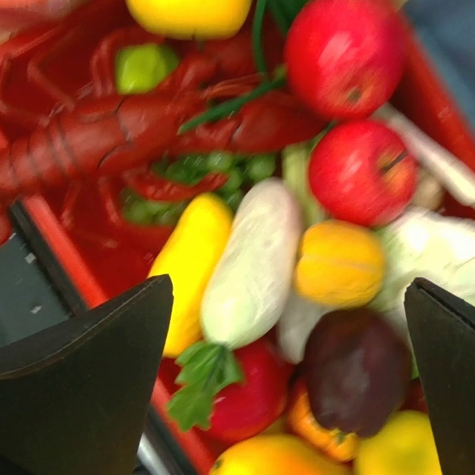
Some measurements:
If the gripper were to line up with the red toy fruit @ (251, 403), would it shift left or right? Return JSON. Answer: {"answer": "left"}
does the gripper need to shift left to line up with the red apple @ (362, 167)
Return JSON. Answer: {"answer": false}
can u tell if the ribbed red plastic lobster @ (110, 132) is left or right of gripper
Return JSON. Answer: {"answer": "left"}
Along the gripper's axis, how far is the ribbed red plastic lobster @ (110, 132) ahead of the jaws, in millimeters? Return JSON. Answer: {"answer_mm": 140}
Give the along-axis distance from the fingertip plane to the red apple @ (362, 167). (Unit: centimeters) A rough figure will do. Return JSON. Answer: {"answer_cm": 13}
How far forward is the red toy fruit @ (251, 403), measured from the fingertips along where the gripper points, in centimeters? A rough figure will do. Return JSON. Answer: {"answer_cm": 1}
